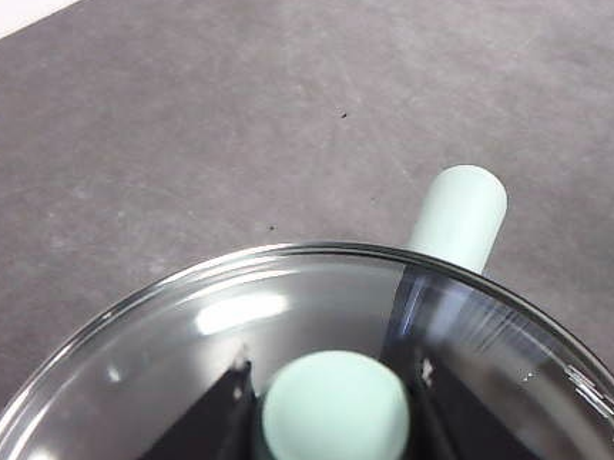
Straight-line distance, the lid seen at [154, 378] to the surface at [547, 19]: 54 cm.
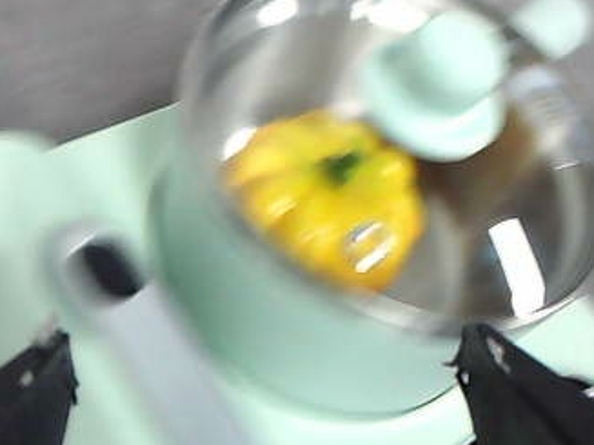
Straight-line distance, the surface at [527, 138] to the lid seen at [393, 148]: 7 cm.
